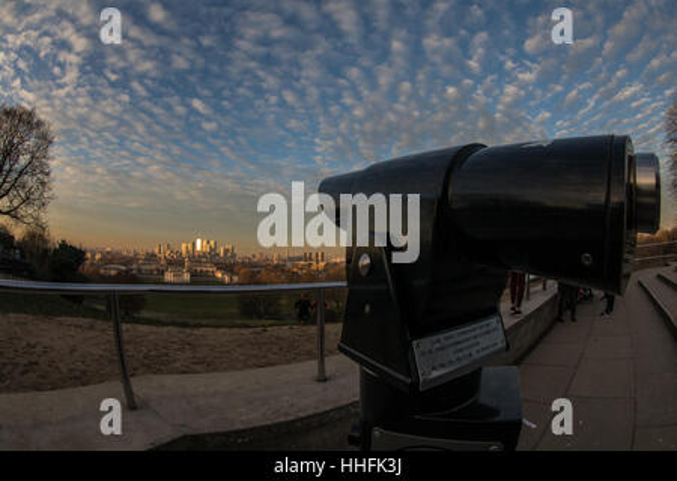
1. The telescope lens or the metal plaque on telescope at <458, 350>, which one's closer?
Closer: the telescope lens
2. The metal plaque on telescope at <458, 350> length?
Approximately 11.7cm.
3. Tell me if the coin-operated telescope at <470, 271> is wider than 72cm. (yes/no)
no
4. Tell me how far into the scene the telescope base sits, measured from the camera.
It's about 47.0cm away.
